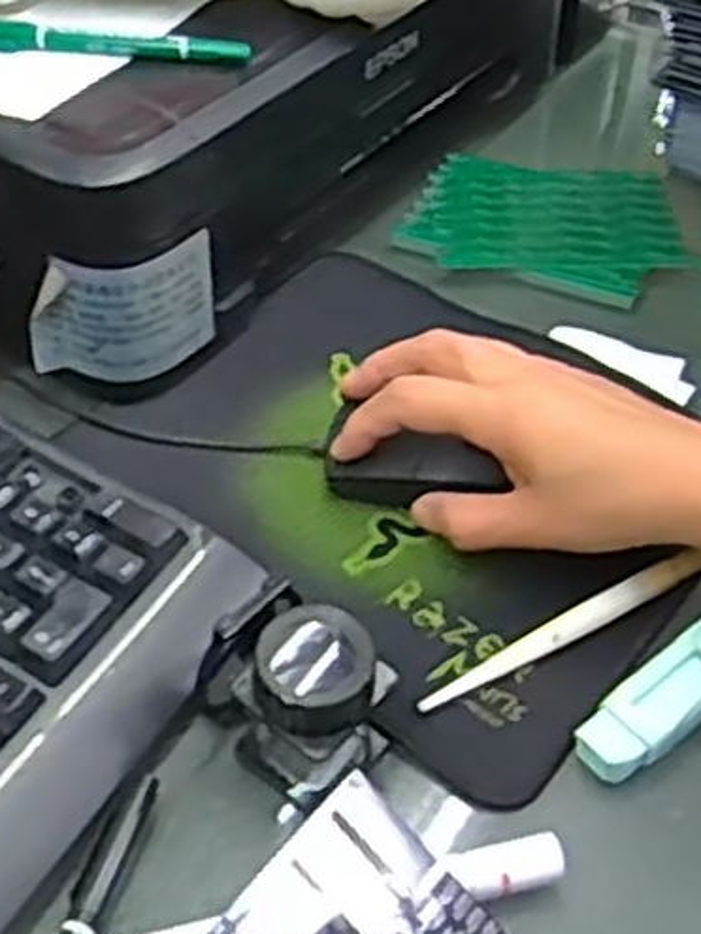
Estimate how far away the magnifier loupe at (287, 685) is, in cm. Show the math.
Edge pixels: (243, 607), (362, 768)
True size ≈ 6.6 cm
Apparent size = √((362 − 243)² + (768 − 607)²) = 200 px
Focal length ≈ 1280 px
Depth = focal length × true size / apparent size = 1280 × 6.6 / 200 = 42.2 cm
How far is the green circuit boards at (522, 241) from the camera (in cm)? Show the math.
Edge pixels: (396, 226), (686, 257)
True size ≈ 15.2 cm
Apparent size = √((686 − 396)² + (257 − 226)²) = 292 px
Depth = focal length × true size / apparent size = 1280 × 15.2 / 292 = 66.6 cm
